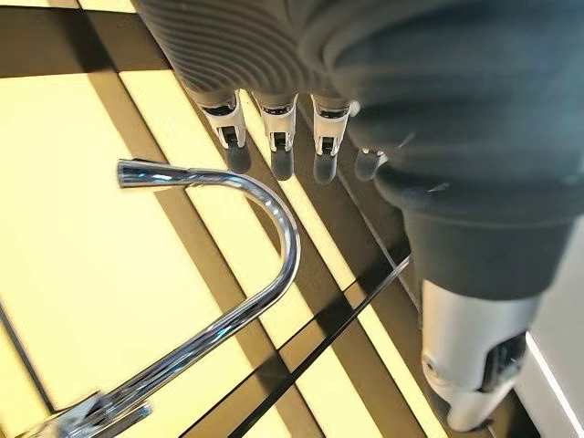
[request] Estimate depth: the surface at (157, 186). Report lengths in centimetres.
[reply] 14.3 centimetres
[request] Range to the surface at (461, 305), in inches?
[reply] 2.5 inches
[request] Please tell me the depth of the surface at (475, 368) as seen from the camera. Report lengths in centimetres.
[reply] 6.9 centimetres
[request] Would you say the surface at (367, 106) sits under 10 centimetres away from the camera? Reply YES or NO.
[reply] YES
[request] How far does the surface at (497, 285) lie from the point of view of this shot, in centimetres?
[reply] 5.8 centimetres
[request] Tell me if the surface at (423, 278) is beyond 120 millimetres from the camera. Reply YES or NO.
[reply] NO
